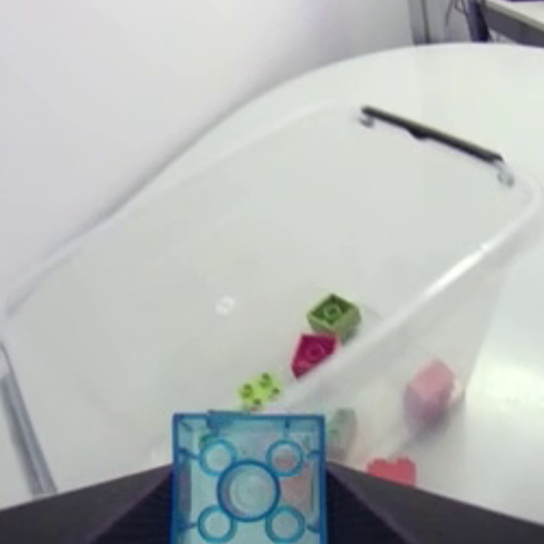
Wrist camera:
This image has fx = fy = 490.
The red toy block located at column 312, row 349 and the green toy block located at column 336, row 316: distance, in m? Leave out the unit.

0.040

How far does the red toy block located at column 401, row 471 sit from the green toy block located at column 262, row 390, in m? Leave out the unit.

0.123

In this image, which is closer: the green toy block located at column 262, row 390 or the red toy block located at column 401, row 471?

red toy block

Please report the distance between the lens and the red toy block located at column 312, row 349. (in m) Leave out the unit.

0.371

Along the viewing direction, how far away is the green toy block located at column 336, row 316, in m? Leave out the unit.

0.391

